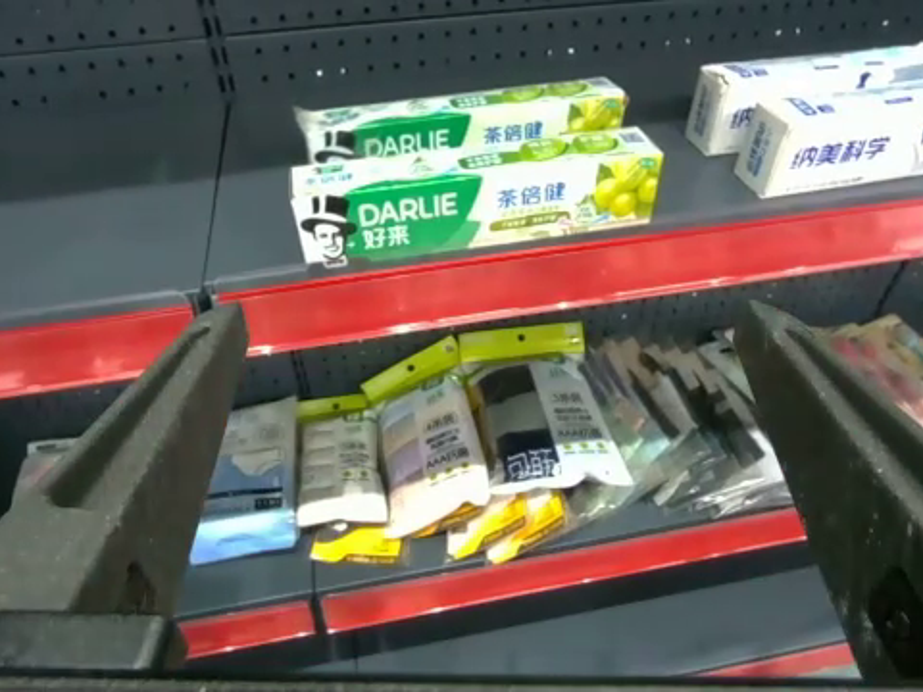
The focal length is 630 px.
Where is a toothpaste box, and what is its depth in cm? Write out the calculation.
Location: (837, 141)
Edges: (891, 89), (903, 176)
Size in the image = √((903 − 891)² + (176 − 89)²) = 88 px
Physical size ≈ 6.3 cm
Distance = focal length × physical size ÷ size in the image = 630 × 6.3 ÷ 88 = 45.1 cm
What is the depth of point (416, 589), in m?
0.68
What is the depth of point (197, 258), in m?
0.41
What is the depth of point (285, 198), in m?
0.46
